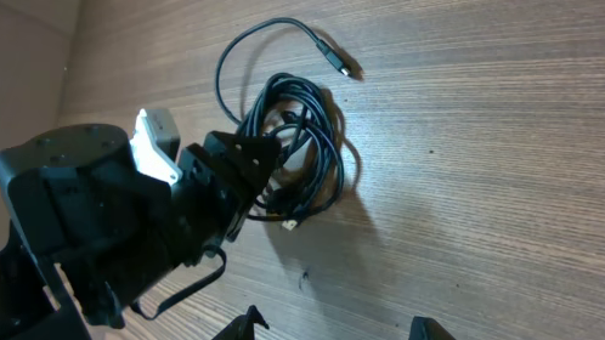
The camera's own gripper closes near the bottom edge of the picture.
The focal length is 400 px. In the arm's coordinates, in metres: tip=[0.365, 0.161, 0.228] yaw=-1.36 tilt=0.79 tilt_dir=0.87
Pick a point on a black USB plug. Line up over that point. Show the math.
Black USB plug: pixel (334, 58)
Going straight down, the gripper lands at: (506, 283)
Error right in the picture ~ -0.146 m
Error up in the picture ~ 0.215 m
Picture right, in the arm's axes = (cos(yaw), sin(yaw)) = (cos(-1.36), sin(-1.36)) = (0.209, -0.978)
Picture up, in the arm's axes = (-sin(yaw), cos(yaw)) = (0.978, 0.209)
Move = error right * picture right + error up * picture up = -0.146 * (0.209, -0.978) + 0.215 * (0.978, 0.209) = (0.180, 0.188) m
New position = tip + move = (0.365, 0.161) + (0.180, 0.188) = (0.545, 0.349) m
Length of the move = sqrt(0.180**2 + 0.188**2) = 0.260 m
Lined up before moving (within 0.02 m)? 0.260 >= 0.02, so no
